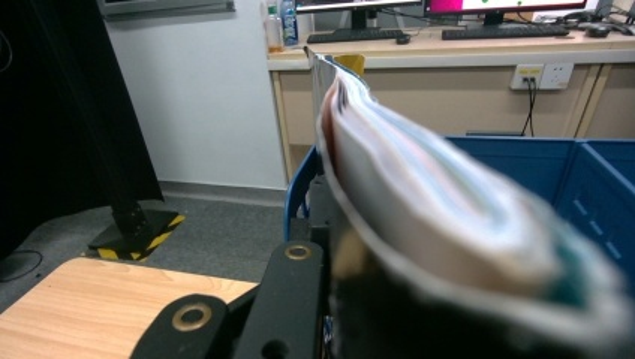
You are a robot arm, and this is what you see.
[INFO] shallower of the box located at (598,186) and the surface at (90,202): The box located at (598,186).
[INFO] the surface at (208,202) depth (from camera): 1.8m.
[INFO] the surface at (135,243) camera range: 1.5m.
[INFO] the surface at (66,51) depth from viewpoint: 1.2m.
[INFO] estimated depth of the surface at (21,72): 1.2m.
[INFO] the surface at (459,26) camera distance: 1.5m.
